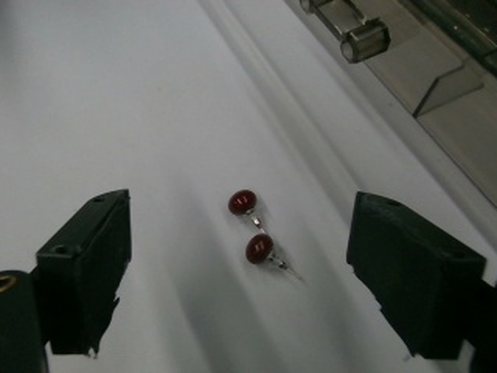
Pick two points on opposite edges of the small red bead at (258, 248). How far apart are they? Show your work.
True size: about 1.1 cm
Edges: (250, 261), (267, 235)
Size in pixels = sqrt((267 - 250)^2 + (261 - 235)^2) = 31 px
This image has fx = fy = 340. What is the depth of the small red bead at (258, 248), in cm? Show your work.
Distance from the camera = focal length * true size / size in pixels = 340 * 1.1 / 31 = 12.1 cm
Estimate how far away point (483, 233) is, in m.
0.117
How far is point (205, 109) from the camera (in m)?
0.157
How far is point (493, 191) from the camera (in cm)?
12.2
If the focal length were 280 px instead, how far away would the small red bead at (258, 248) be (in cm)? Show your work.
Distance from the camera = focal length * true size / size in pixels = 280 * 1.1 / 31 = 9.9 cm
